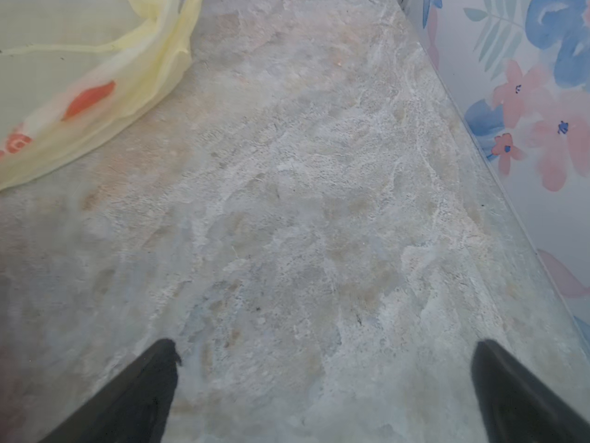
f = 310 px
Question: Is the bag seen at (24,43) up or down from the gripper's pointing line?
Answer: up

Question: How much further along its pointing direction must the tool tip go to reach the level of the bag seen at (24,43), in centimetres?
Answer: 26.2

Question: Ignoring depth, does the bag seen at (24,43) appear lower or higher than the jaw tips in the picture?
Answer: higher

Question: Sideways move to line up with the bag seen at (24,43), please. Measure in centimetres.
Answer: left by 30.0

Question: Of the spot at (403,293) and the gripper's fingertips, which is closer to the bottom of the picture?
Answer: the gripper's fingertips

